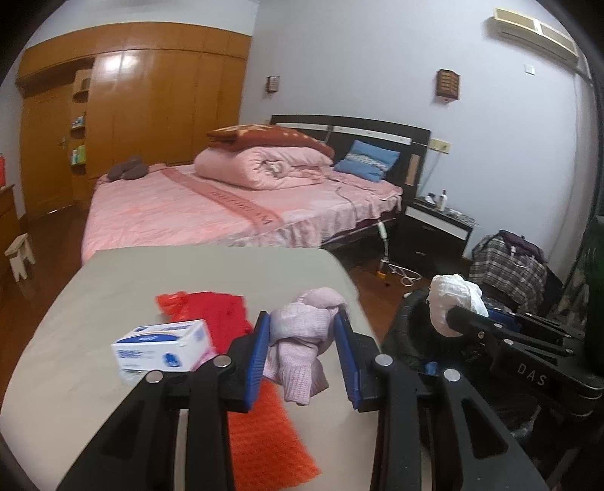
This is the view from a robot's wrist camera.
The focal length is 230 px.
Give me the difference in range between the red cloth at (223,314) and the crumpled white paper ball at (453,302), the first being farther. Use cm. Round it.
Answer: 11 cm
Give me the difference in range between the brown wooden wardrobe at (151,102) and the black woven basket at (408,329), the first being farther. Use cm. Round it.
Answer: 167 cm
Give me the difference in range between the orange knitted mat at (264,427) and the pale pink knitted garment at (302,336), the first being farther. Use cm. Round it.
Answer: 6 cm
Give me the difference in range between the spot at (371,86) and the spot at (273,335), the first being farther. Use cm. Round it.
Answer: 149 cm
